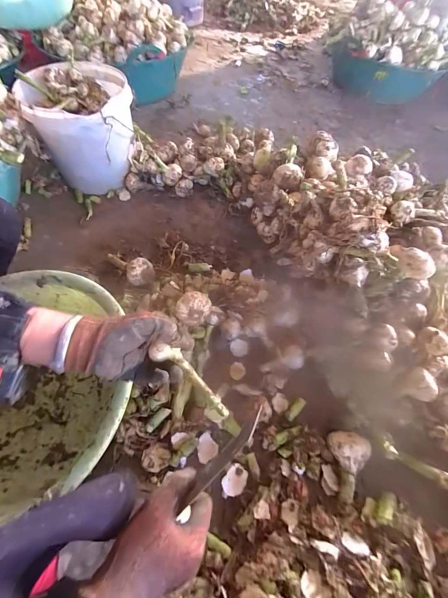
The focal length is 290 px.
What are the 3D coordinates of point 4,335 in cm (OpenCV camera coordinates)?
(-22.0, 3.3, 30.9)

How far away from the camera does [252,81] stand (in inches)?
46.48

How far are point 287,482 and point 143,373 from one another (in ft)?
0.963

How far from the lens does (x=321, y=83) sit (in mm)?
1114

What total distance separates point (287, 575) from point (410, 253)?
0.474m

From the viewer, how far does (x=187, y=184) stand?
779mm

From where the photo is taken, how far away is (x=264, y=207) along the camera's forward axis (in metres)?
0.669

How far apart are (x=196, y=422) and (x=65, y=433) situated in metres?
0.208

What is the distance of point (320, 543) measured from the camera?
1.422ft

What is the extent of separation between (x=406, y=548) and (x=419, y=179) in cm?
85.4

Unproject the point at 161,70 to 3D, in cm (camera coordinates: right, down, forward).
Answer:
(-21.3, -78.0, 91.9)

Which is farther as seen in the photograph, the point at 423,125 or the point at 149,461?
the point at 423,125

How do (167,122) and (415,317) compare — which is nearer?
(415,317)

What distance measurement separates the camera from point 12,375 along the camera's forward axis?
30.4 centimetres

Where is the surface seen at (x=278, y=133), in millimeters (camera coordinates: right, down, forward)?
(197, -606, 997)

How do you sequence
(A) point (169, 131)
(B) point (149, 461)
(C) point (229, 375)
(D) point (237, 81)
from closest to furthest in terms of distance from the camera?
(B) point (149, 461) < (C) point (229, 375) < (A) point (169, 131) < (D) point (237, 81)

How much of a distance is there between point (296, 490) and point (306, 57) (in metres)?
1.746

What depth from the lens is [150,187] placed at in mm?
792

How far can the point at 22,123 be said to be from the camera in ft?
2.093

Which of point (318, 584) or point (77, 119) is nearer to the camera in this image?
point (318, 584)

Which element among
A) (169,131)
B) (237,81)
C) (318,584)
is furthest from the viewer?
(237,81)

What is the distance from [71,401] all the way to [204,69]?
4.707 ft

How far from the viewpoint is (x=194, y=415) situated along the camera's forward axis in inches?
20.68
